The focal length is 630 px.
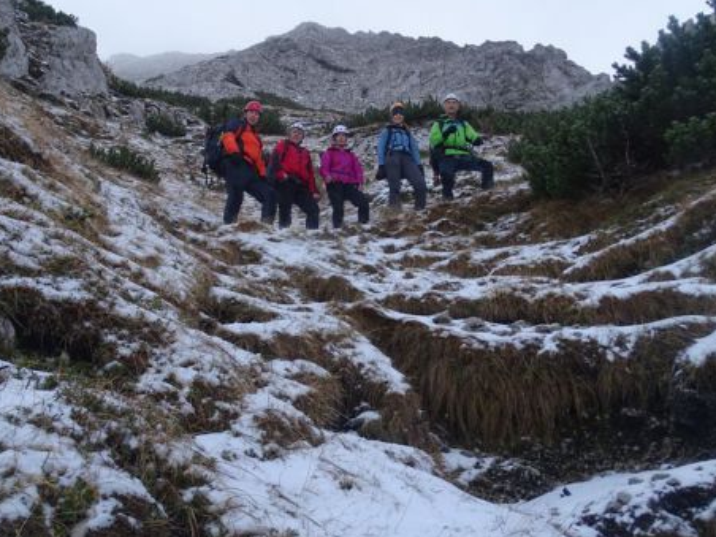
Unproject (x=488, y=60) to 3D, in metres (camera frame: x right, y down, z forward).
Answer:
(5.89, -9.41, 29.62)

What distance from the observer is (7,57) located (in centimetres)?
1569

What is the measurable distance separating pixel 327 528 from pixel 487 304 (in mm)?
3922

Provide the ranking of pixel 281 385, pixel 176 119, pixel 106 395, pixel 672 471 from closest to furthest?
1. pixel 106 395
2. pixel 672 471
3. pixel 281 385
4. pixel 176 119

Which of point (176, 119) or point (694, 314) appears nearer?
point (694, 314)

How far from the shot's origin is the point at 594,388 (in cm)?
508

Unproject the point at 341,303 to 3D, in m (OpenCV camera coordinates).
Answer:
(-0.18, 0.37, 6.77)

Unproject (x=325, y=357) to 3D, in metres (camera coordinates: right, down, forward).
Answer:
(-0.29, 0.77, 5.46)

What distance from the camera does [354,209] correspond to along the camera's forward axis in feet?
43.9

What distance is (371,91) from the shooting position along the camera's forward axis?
34767mm

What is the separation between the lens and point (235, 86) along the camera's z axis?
3331 centimetres

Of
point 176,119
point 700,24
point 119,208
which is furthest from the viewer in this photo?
point 176,119

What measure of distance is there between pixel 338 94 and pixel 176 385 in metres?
33.0

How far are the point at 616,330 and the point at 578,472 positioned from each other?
1.25 m

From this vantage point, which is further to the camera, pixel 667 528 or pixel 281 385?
pixel 281 385

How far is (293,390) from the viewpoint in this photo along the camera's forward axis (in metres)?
4.66

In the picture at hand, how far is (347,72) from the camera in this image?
38.4 m

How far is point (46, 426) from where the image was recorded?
2754 mm

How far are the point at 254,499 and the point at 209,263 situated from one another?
14.7 feet

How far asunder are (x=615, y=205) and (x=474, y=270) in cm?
226

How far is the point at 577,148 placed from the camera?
382 inches

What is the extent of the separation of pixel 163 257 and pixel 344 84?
3192 centimetres
